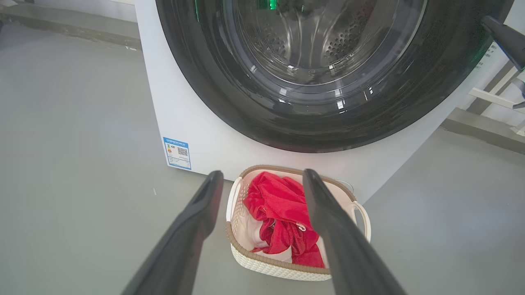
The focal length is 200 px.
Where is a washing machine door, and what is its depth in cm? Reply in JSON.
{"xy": [213, 82], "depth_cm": 34.9}
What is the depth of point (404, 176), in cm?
76.8
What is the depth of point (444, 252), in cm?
55.3
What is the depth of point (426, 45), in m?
0.268
